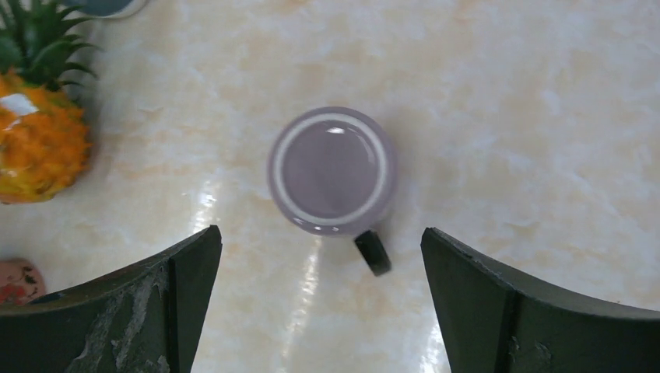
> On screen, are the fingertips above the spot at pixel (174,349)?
yes
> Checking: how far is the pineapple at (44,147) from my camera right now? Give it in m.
0.263m
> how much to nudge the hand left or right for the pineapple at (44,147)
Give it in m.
0.222m to the left
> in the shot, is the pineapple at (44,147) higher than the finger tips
yes
